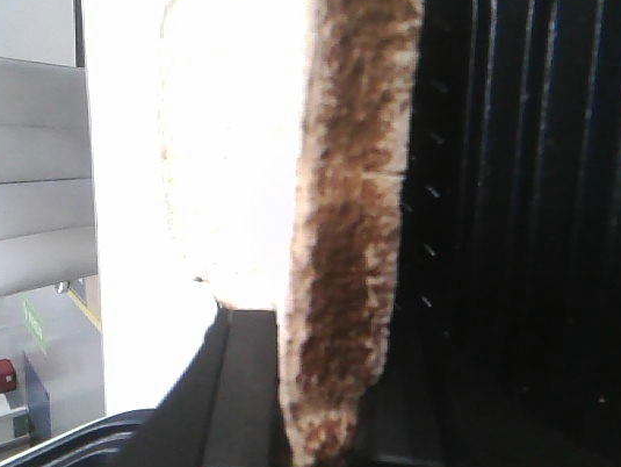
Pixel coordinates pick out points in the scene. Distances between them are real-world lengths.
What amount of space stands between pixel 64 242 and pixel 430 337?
1264 mm

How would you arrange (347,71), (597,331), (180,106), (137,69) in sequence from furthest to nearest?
(137,69)
(180,106)
(597,331)
(347,71)

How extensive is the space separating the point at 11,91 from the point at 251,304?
1.221 metres

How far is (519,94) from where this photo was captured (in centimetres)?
10.8

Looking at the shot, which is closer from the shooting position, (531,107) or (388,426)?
(388,426)

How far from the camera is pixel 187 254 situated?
18.3cm

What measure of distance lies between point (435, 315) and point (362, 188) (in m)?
0.065

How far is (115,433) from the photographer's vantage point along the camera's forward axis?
19.7cm

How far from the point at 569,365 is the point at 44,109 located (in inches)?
51.46

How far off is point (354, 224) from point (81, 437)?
15.8cm

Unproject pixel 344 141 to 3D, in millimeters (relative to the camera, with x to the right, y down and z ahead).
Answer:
(5, -13, 79)

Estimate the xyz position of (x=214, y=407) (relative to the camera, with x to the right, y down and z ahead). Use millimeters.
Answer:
(-14, 26, 86)

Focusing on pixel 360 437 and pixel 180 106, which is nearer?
pixel 360 437

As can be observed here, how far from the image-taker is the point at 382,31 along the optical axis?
7.7cm

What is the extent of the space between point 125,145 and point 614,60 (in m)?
0.394

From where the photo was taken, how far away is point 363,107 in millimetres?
79

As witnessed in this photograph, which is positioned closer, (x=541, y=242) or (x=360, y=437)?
(x=360, y=437)

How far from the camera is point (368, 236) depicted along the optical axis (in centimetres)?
8.3

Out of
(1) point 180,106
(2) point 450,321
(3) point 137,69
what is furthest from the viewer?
(3) point 137,69

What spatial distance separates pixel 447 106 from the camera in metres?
0.124

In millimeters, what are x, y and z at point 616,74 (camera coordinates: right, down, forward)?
(52, -27, 96)

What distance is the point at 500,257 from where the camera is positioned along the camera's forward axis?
0.386ft

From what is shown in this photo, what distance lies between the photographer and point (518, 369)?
11.9 centimetres
